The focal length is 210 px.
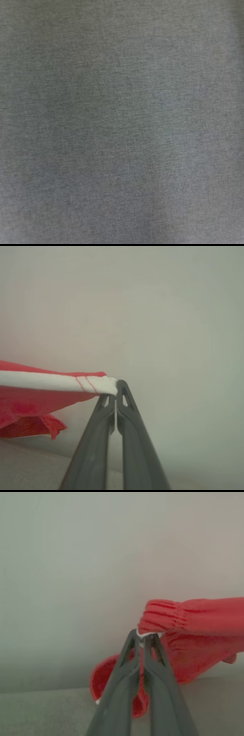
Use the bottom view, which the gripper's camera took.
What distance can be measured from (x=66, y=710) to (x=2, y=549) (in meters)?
0.180

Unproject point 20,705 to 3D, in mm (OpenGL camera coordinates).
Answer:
(-86, -79, -177)

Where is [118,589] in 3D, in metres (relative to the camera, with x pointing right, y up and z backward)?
(-0.004, 0.034, -0.299)

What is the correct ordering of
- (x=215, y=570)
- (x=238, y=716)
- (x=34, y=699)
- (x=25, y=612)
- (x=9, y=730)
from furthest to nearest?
(x=215, y=570)
(x=25, y=612)
(x=238, y=716)
(x=34, y=699)
(x=9, y=730)

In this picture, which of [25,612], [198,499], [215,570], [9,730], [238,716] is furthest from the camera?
[215,570]

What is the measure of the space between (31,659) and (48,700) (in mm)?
174

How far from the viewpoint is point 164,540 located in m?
0.273

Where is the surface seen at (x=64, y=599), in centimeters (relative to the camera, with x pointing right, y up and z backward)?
(-7.5, 1.9, -28.7)

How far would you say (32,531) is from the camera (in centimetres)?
23.0

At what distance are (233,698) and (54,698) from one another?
216 millimetres

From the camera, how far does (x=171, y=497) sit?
244 mm

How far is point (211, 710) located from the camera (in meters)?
0.221

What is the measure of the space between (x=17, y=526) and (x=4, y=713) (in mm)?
179

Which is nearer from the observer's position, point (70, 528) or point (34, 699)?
point (34, 699)

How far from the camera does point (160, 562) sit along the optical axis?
290mm

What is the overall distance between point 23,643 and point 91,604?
0.391 ft

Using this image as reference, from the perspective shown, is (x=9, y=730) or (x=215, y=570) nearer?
(x=9, y=730)

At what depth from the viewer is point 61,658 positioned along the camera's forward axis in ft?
1.170

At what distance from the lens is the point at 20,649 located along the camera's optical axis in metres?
0.323

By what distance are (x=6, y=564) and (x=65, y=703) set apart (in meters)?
0.166

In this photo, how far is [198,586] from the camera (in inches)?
13.12

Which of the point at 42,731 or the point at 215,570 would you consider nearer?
the point at 42,731

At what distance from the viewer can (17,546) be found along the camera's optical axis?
23.5cm
